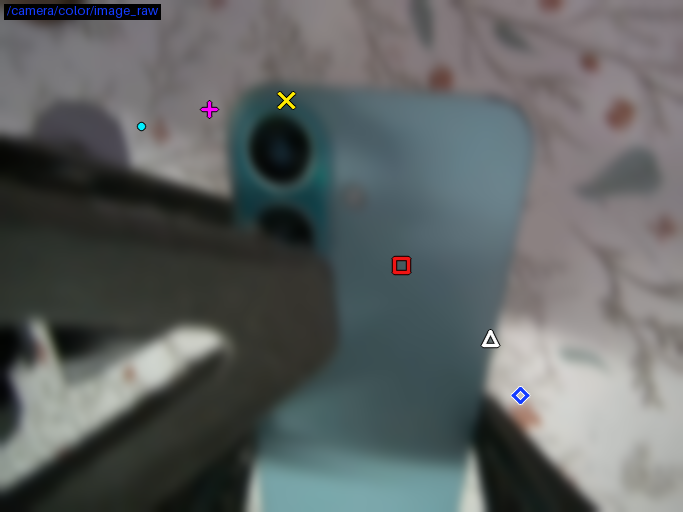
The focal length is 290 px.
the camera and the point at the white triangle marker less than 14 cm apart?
yes
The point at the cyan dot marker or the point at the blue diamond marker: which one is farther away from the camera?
point at the cyan dot marker
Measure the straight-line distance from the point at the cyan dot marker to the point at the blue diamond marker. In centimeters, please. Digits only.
25.5
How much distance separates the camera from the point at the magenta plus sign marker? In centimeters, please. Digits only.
16.7
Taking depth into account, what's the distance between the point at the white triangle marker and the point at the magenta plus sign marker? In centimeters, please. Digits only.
17.7
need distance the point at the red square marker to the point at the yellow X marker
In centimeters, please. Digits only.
4.4
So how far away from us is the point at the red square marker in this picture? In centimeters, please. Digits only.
7.1
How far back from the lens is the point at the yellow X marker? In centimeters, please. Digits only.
6.2
